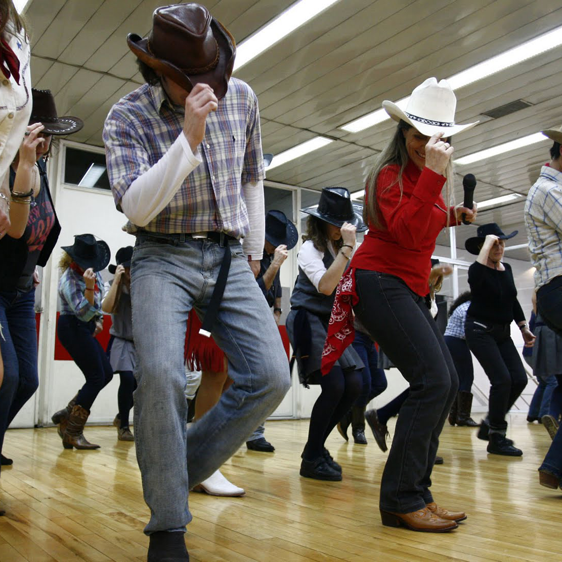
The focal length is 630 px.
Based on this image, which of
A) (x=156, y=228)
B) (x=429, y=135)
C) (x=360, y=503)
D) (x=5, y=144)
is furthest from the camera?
(x=360, y=503)

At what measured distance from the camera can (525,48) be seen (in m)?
5.96

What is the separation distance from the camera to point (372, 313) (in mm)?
2291

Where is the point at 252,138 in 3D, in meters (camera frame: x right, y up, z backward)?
(-0.09, 0.47, -2.07)

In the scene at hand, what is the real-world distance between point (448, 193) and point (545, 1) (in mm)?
3711

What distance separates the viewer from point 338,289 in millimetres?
2465

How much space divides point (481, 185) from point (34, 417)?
7323 mm

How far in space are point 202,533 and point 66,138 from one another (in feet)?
22.7

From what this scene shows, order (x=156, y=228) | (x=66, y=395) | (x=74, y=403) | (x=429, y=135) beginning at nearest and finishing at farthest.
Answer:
(x=156, y=228)
(x=429, y=135)
(x=74, y=403)
(x=66, y=395)

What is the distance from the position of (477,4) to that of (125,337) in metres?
4.02

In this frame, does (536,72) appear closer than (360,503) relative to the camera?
No

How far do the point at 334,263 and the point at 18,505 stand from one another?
6.17 ft

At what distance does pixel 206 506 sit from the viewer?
2549 millimetres

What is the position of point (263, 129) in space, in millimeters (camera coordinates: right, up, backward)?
(-219, 1862, -7758)

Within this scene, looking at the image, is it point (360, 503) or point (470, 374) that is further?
point (470, 374)

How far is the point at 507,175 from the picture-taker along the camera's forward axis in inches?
379

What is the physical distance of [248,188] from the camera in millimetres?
2143

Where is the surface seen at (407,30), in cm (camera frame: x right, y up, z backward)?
(111, 220, -556)

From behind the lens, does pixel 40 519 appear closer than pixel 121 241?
Yes

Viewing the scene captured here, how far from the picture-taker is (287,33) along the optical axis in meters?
5.58

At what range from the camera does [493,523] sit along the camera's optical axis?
7.56 feet

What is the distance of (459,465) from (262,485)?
1483 mm

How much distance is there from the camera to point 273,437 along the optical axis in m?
6.14
